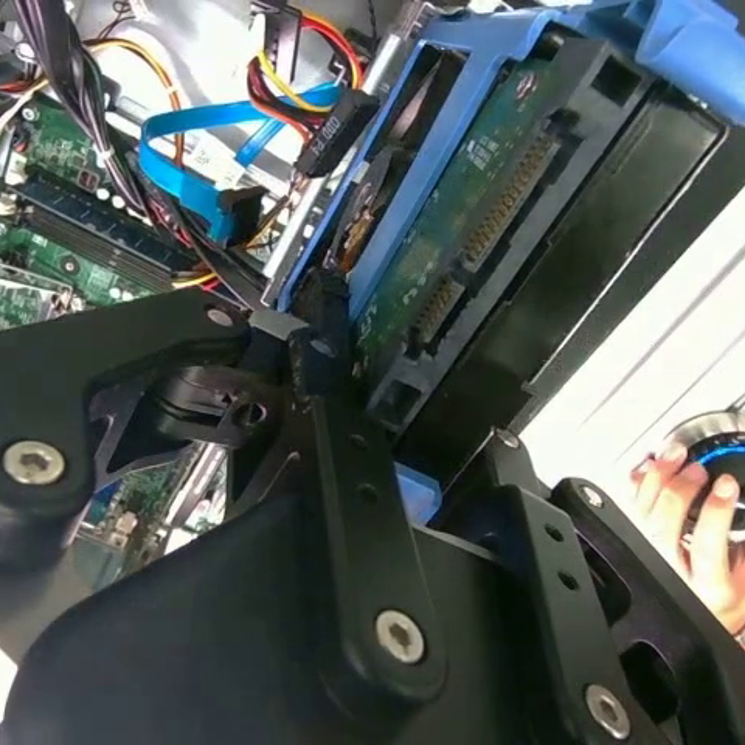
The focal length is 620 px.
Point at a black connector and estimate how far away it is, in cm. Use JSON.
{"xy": [356, 109], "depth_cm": 14.8}
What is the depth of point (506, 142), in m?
0.100
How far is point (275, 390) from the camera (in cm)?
10.9
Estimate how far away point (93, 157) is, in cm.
33.0
